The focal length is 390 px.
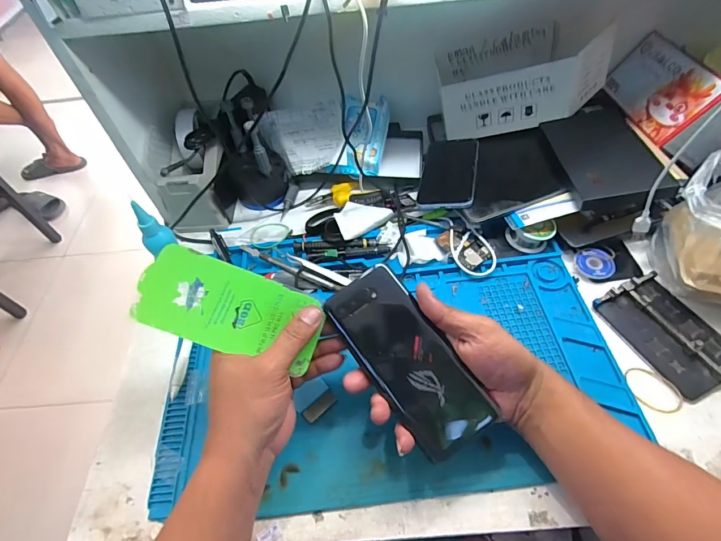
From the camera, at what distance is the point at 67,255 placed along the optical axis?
4.998 ft

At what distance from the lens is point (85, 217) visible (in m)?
1.801

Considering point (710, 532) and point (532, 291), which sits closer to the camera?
point (710, 532)

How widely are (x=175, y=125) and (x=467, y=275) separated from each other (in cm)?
44.3

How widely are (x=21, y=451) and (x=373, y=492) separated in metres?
1.484

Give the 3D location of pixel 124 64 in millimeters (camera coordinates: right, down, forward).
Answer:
(-289, -253, 478)

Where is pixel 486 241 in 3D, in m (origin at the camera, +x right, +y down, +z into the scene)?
(0.163, -0.037, 0.502)

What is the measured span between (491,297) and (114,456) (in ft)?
1.452

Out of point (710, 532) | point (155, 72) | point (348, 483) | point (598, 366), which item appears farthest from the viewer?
point (155, 72)

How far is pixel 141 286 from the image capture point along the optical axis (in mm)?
332

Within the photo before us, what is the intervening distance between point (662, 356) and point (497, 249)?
0.680 ft

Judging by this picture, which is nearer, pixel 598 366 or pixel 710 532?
pixel 710 532

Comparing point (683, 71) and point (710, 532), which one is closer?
point (710, 532)

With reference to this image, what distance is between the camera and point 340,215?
1.745 ft

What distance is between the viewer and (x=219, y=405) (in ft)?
1.024

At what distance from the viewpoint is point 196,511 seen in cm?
28.5

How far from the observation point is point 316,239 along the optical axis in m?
0.521

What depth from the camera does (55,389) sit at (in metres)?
1.380

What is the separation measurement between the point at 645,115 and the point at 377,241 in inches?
16.99

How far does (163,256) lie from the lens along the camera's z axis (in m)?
0.342

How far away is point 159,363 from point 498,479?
38.0cm

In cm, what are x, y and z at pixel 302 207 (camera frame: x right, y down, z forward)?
(-8.6, -9.4, 58.0)

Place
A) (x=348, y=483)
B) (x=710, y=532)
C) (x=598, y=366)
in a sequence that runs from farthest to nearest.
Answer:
(x=598, y=366)
(x=348, y=483)
(x=710, y=532)
